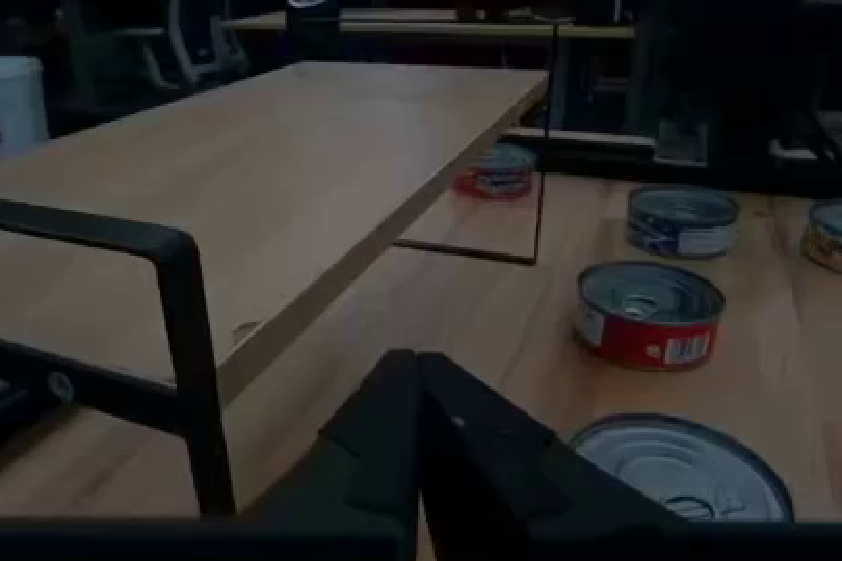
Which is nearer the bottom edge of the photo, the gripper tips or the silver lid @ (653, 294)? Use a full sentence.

The gripper tips are closer to the bottom edge than the silver lid @ (653, 294).

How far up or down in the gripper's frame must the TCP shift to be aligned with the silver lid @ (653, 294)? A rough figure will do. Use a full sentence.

The up/down offset of the silver lid @ (653, 294) from the tool axis, in the tool frame, is 97mm down.

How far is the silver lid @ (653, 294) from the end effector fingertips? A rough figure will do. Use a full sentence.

The distance separating the silver lid @ (653, 294) from the fingertips is 341mm.

